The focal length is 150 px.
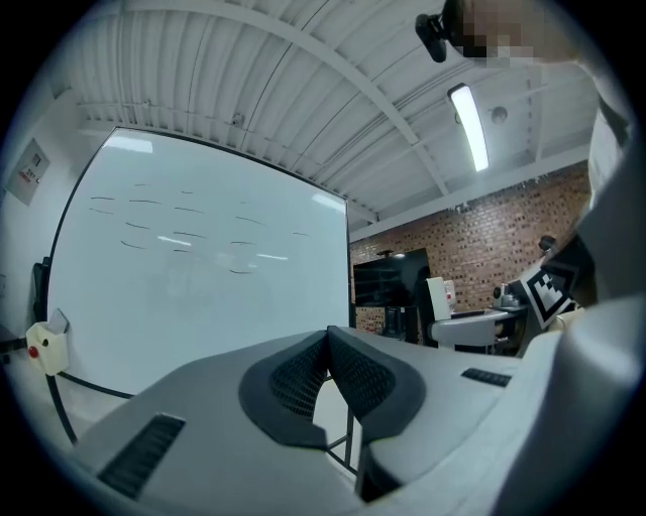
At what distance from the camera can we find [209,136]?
118.5cm

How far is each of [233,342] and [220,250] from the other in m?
0.290

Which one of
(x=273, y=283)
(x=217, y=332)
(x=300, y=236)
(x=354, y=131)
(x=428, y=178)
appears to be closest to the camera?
(x=217, y=332)

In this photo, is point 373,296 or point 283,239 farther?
point 373,296

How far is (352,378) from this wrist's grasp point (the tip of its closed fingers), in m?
0.040

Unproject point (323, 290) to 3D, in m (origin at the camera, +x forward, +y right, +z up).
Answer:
(0.636, 0.000, -0.140)

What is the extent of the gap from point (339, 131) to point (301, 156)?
1.835ft

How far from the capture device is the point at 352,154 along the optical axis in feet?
5.273

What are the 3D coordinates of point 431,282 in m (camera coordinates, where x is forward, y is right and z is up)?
(0.170, 0.138, -0.032)

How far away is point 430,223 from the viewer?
225.3 centimetres

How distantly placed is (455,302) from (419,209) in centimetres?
166.9

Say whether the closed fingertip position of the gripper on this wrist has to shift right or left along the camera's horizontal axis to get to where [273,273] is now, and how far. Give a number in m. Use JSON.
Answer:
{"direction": "left", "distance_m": 0.185}

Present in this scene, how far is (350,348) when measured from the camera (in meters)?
0.081

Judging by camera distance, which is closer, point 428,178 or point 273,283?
point 273,283

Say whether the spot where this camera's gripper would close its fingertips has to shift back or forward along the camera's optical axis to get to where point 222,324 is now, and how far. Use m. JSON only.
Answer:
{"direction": "forward", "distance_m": 0.277}

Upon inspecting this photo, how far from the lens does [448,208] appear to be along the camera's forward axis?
2.011 meters

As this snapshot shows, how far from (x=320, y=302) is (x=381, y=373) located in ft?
1.871

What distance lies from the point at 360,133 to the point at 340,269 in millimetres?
1532

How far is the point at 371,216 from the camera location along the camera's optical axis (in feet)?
9.370

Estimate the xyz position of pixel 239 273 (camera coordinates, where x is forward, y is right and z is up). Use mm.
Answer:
(452, -269, -50)

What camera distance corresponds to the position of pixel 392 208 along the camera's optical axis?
268.5cm

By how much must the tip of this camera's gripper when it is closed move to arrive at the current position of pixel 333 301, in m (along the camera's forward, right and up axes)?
(0.546, 0.037, -0.141)

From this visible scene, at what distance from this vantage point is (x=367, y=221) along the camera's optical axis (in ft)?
9.961

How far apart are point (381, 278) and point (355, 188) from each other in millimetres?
1443

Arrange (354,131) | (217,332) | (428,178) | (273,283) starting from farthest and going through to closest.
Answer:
(428,178), (354,131), (273,283), (217,332)

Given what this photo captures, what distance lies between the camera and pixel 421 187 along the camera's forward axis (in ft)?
6.762

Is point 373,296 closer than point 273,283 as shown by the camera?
No
